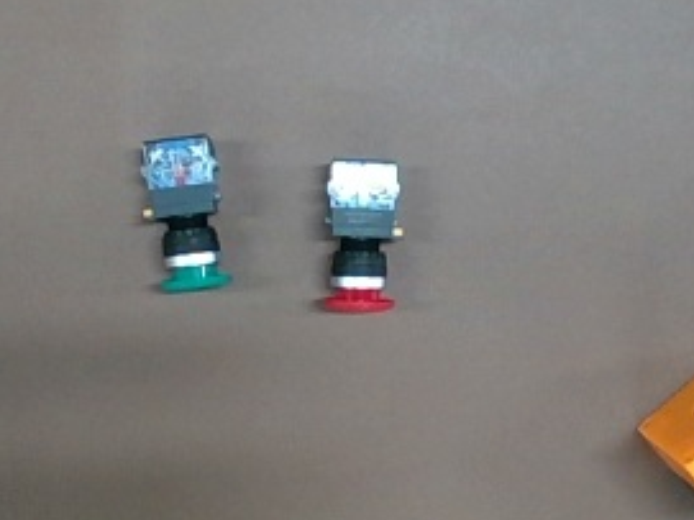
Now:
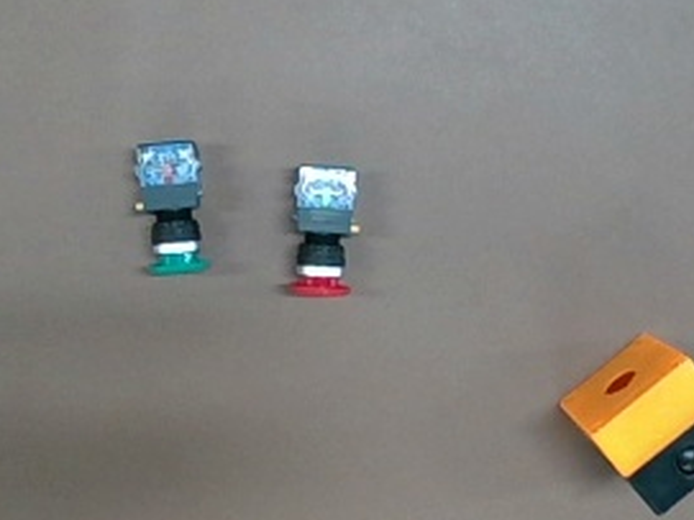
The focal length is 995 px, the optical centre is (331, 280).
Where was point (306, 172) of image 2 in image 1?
[339, 168]
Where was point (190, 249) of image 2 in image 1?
[208, 261]
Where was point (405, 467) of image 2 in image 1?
[462, 507]
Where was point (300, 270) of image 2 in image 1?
[336, 282]
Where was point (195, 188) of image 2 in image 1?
[212, 190]
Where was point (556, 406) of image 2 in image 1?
[635, 431]
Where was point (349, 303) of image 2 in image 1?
[393, 319]
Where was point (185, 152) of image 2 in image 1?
[199, 149]
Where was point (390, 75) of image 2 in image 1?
[433, 54]
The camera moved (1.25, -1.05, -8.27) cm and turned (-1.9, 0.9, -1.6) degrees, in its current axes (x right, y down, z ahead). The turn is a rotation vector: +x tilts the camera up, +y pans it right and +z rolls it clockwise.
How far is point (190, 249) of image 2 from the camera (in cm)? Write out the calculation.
Match in image 1: (208, 261)
Lens distortion: small
Without the rotation = (208, 261) rotated by (1.9, -0.9, 1.6) degrees = (193, 224)
Disparity in y = 224 - 249 = -25 px
Pixels from centre = 224 - 280 = -56 px
Depth = (focal length × move down - pixels from centre × move ahead) / disparity = (995 × (-1.05) - (-56) × (-8.27)) / (-25) = (-1044.75 - 463.12) / (-25) = -1507.87 / (-25) = 60.3 cm
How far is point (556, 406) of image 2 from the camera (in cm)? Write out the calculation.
Match in image 1: (635, 431)
Lens distortion: small
Without the rotation = (635, 431) rotated by (1.9, -0.9, 1.6) degrees = (613, 405)
Disparity in x = 613 - 556 = 57 px
Pixels from centre = 613 - 331 = 282 px
Depth = (focal length × move right - pixels from centre × move ahead) / disparity = (995 × 1.25 - 282 × (-8.27)) / 57 = (1243.75 - (-2332.14)) / 57 = 3575.89 / 57 = 62.7 cm
